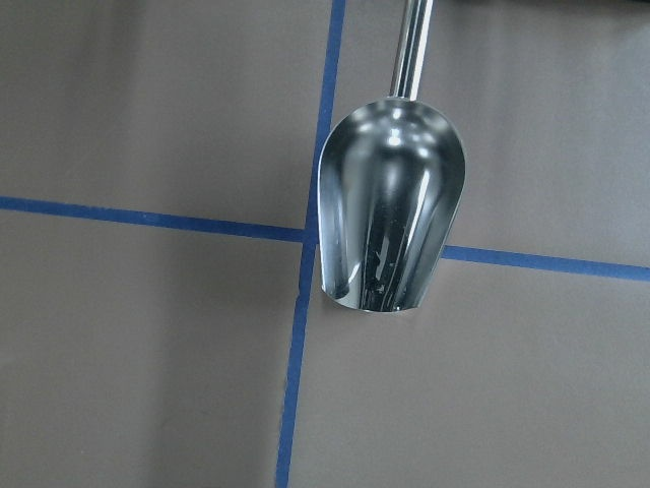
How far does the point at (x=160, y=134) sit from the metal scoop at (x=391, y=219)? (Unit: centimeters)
18.8 cm.

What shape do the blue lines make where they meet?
A cross

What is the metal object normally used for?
Scooping dry goods or ice

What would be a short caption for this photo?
Shiny utensil on a blue-lined surface

